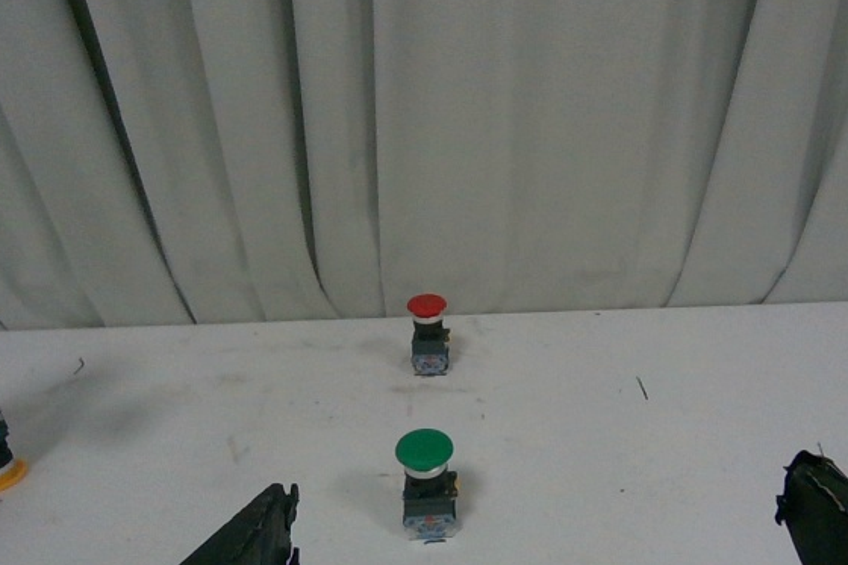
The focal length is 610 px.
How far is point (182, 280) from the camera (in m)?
0.674
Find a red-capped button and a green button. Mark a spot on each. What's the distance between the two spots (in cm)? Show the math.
Red-capped button: at (429, 305), depth ≈ 57.6 cm
Green button: at (423, 450), depth ≈ 39.5 cm
Offset across the image ≈ 10.9 cm
Depth offset = 57.6 − 39.5 = 18.1 cm
Total distance = √(offset across the image² + depth offset²) = √(10.9² + 18.1²) = 21.1 cm
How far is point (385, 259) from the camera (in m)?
0.657
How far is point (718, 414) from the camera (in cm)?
54.4
